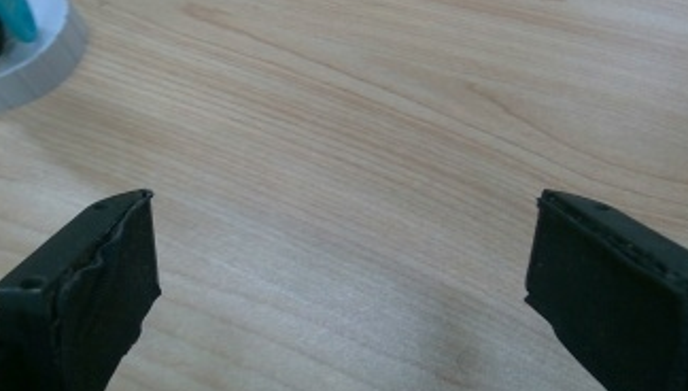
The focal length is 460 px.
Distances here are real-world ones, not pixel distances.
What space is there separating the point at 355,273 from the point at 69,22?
13.9cm

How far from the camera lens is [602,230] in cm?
8.0

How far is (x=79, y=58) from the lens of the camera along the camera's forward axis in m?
0.17

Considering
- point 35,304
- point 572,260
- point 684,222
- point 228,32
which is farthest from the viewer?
point 228,32

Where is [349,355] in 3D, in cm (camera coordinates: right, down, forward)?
(0.1, 4.3, 12.7)

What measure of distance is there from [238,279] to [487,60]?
119 millimetres

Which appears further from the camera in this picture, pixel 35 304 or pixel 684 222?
pixel 684 222

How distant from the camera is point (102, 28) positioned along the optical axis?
0.576 ft

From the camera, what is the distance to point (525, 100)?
0.17m

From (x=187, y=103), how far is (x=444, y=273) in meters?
0.10

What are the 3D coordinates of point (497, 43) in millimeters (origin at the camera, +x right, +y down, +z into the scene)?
(58, -57, 178)

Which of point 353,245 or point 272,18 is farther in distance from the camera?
point 272,18

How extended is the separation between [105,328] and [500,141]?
131mm

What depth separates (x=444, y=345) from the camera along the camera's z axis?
0.13m

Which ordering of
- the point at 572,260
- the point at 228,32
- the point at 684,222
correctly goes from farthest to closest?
the point at 228,32, the point at 684,222, the point at 572,260

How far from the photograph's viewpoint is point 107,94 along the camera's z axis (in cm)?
16.2

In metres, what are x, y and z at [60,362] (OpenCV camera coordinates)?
(-0.039, 0.023, 0.060)

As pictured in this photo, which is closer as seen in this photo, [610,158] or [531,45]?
[610,158]

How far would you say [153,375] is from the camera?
12.2 cm

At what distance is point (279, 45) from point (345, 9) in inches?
1.25

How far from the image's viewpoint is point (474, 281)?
0.14 meters

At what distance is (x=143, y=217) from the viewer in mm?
87

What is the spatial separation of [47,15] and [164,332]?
125 mm
